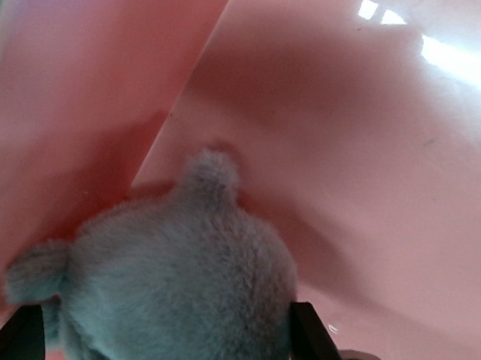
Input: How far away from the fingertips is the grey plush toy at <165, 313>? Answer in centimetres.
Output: 4 cm
